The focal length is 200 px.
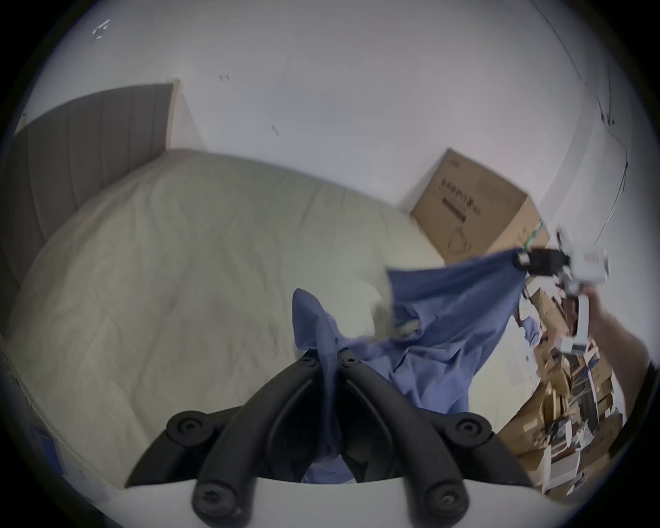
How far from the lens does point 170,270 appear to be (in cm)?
29.0

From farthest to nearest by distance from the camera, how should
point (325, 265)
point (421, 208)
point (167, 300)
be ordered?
point (421, 208) → point (325, 265) → point (167, 300)

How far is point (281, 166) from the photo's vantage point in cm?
89.6

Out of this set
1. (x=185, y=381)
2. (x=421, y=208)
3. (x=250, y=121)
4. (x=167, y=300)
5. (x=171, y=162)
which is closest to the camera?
(x=185, y=381)

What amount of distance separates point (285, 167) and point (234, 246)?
693 millimetres

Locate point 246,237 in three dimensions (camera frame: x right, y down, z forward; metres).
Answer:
(-0.199, -0.065, 0.435)

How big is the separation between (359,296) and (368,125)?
33.88 inches

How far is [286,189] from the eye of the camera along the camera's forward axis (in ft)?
2.30

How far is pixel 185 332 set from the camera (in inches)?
9.30

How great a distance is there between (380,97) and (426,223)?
73.1cm

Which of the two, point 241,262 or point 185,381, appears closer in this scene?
point 185,381

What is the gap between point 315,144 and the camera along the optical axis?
85.8 centimetres

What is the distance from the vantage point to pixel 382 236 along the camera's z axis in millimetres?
726

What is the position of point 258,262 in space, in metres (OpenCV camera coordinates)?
(-0.152, -0.006, 0.398)

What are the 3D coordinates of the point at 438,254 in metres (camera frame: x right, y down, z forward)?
(0.526, -0.050, 0.861)

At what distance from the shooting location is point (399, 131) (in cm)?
83.0

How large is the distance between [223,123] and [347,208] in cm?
76.0

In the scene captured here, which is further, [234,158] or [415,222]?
[415,222]

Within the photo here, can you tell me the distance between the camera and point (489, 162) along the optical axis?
92.7 cm

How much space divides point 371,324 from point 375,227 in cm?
46.4

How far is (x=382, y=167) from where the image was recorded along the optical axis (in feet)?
3.20

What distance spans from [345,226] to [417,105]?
2.626ft
